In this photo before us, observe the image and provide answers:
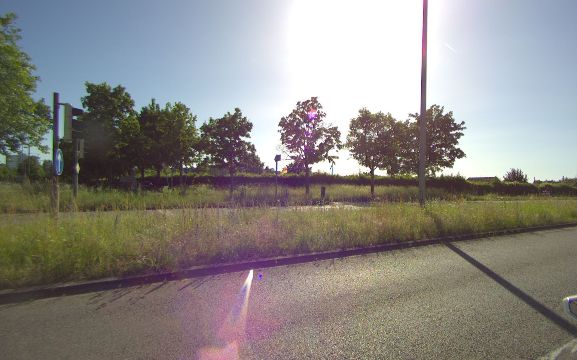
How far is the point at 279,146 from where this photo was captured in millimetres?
33878

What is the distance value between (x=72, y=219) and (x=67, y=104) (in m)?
2.78

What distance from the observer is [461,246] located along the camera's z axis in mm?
7117

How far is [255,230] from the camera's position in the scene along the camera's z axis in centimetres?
628

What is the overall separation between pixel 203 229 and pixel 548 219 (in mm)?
12954

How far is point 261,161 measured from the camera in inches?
1364

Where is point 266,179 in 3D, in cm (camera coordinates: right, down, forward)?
(-352, -38, 4332)

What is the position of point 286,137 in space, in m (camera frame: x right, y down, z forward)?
(-0.54, -5.26, 35.99)

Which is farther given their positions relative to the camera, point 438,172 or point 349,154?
point 438,172

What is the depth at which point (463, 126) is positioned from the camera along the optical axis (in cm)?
3869

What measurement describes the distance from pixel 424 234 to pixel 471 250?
4.65ft

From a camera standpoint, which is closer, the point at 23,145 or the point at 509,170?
the point at 23,145

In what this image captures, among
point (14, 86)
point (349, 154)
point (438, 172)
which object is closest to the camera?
point (14, 86)

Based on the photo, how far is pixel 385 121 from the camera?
36.5 meters

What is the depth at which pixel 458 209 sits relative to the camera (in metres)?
9.84

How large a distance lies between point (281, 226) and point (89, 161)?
109ft

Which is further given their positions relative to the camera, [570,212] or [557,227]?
[570,212]

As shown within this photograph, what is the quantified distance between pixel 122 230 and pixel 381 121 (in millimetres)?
37047

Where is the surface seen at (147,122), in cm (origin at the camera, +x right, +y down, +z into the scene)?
(-2439, -969, 5027)

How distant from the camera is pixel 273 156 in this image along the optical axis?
2175 cm

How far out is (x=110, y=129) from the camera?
3158cm

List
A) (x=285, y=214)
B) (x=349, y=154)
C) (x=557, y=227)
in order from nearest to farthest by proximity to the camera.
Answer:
(x=285, y=214) → (x=557, y=227) → (x=349, y=154)

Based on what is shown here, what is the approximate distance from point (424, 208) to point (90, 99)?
113ft
